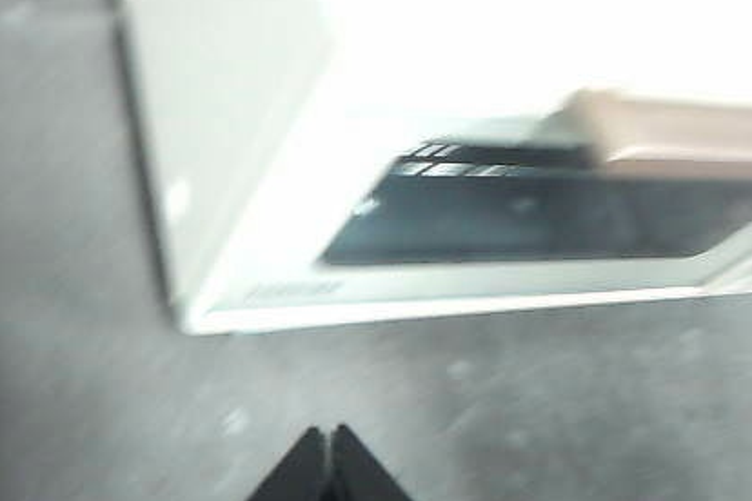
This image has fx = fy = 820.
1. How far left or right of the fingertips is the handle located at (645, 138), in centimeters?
Roughly 9.2cm right.
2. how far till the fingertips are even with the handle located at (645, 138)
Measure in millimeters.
136mm in the pointing direction.
